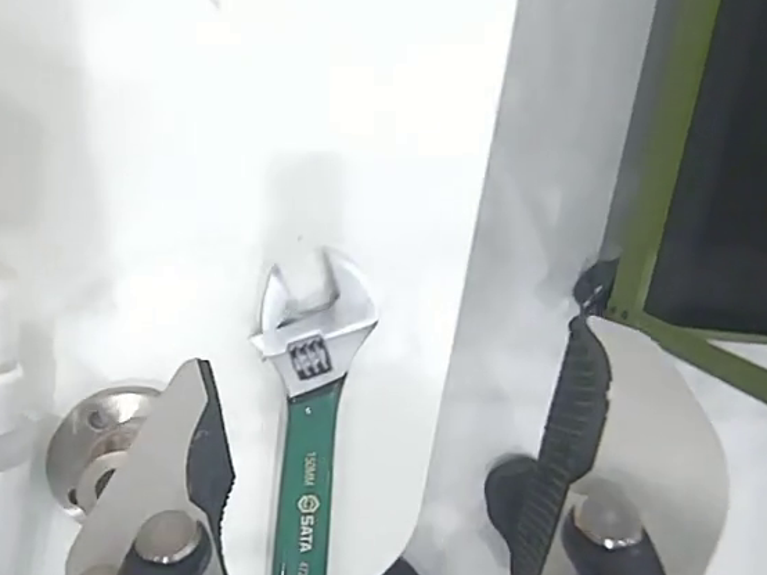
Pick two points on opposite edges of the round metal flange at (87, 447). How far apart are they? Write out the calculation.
True size: about 4.7 cm
Edges: (55, 500), (127, 384)
Apparent size = sqrt((127 - 55)^2 + (500 - 384)^2) = 137 px
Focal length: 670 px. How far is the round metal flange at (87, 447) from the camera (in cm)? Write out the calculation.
Distance = focal length * true size / apparent size = 670 * 4.7 / 137 = 23.0 cm
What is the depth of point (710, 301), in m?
0.798
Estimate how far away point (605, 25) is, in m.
0.801
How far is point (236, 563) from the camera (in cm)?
25.6
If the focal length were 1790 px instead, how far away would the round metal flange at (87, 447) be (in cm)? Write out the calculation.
Distance = focal length * true size / apparent size = 1790 * 4.7 / 137 = 61.4 cm
